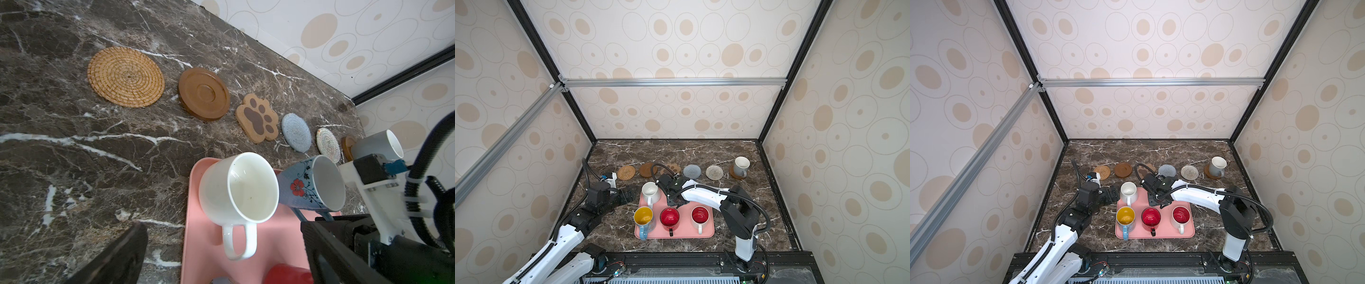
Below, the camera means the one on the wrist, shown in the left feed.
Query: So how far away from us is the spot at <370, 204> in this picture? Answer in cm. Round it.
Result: Roughly 19 centimetres
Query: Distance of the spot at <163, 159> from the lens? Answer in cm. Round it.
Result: Roughly 25 centimetres
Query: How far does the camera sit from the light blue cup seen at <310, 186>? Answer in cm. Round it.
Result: Roughly 23 centimetres
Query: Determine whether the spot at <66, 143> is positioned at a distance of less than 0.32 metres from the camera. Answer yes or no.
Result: Yes
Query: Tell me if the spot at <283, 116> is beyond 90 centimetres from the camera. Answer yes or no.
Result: No
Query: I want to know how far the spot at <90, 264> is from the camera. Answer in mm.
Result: Roughly 64 millimetres
